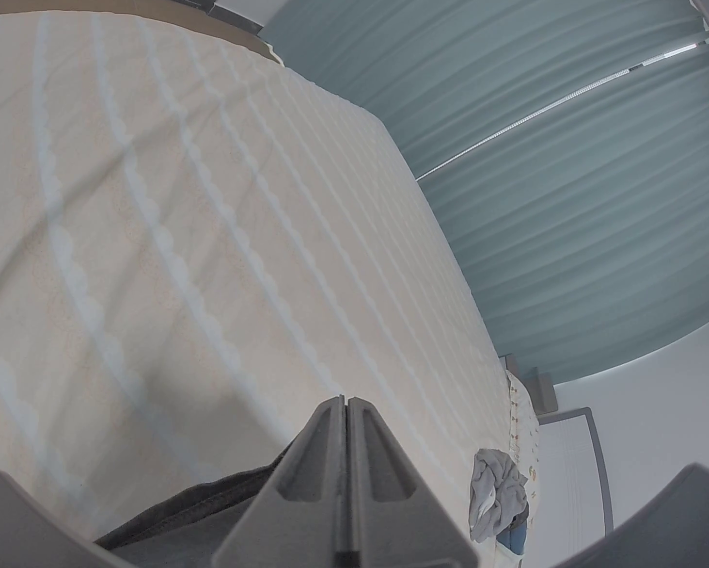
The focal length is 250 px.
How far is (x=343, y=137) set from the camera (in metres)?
0.563

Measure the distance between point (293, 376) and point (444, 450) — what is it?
38.7 centimetres

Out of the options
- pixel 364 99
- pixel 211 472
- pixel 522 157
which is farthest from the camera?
pixel 364 99

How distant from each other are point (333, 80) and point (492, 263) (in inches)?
61.18

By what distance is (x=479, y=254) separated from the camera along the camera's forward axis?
4.687 ft

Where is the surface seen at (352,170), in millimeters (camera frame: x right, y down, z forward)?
(-3, -254, 528)

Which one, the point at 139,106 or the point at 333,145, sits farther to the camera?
the point at 333,145

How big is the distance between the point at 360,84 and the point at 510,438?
2081mm

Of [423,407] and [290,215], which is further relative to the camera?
[423,407]

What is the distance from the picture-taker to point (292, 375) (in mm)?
239

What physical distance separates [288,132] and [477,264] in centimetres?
138.6

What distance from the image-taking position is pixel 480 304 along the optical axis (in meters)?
1.542

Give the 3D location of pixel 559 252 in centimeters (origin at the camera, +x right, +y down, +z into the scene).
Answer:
(121.9, -17.5, 123.4)

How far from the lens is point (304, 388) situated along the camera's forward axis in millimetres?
244

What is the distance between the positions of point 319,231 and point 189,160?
19.3cm

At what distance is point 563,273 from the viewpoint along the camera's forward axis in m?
1.265

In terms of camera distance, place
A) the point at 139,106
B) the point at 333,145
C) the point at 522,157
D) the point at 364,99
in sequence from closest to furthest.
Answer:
the point at 139,106
the point at 333,145
the point at 522,157
the point at 364,99

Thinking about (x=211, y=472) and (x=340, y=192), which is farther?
(x=340, y=192)

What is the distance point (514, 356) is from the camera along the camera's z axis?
1.543 m

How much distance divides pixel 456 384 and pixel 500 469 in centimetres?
28.2

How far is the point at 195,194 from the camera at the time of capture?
0.691 ft

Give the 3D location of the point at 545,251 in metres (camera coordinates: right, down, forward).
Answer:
(1.135, -0.182, 1.268)

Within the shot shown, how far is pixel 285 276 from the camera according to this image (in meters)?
0.274
